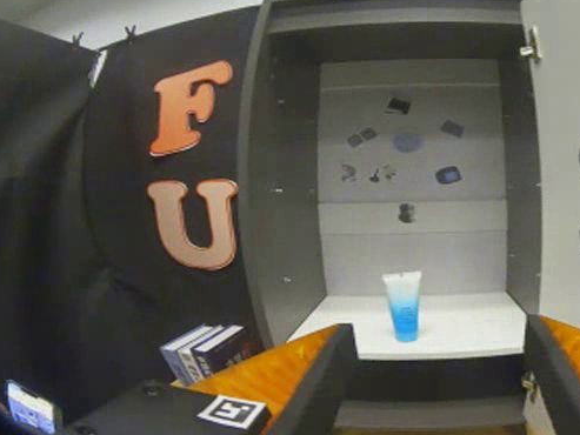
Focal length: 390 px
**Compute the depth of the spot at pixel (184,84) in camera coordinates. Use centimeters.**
About 92.1 centimeters

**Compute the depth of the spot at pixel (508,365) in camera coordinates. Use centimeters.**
About 63.3 centimeters

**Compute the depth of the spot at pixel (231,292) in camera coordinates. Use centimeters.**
About 92.5 centimeters

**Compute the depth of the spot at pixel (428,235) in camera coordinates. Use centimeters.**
About 71.1 centimeters

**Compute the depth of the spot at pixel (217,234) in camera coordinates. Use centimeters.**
About 92.0 centimeters

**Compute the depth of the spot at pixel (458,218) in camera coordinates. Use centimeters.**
About 68.8 centimeters

